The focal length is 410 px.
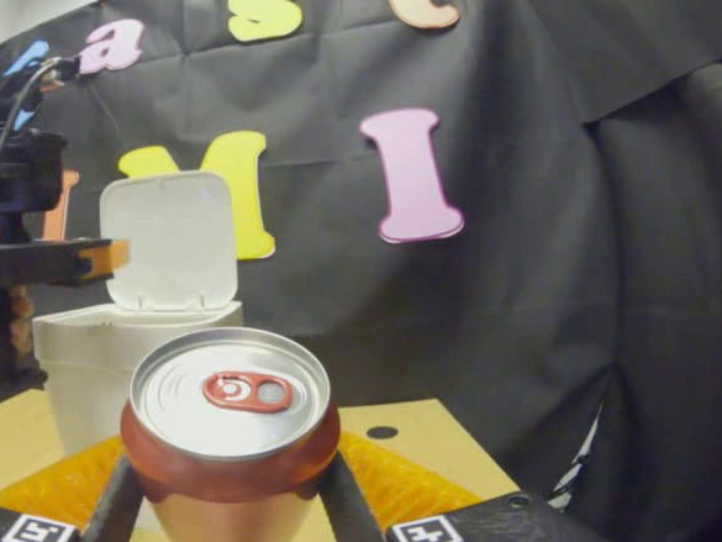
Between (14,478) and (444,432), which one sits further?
(444,432)

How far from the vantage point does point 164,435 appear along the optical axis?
0.083m

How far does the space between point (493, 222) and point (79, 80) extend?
1.112m

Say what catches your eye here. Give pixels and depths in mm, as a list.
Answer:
- pop can (230, 443): 87 mm

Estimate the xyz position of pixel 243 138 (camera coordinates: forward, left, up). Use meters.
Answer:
(0.763, 0.233, 0.318)

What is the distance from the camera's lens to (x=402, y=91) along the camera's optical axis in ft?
2.463

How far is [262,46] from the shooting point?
775 mm

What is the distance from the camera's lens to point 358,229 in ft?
2.450

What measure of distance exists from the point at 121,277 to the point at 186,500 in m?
0.472

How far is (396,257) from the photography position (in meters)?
0.741

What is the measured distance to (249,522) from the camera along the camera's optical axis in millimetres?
94

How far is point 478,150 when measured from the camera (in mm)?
737

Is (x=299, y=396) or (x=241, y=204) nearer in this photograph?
(x=299, y=396)

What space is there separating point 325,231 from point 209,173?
32.6cm

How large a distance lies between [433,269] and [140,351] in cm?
56.5

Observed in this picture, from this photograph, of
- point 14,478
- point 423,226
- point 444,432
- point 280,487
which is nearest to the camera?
point 280,487

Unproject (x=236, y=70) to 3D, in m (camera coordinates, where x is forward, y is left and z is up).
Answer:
(0.774, 0.254, 0.528)

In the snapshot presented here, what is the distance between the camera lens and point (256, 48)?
0.774 meters
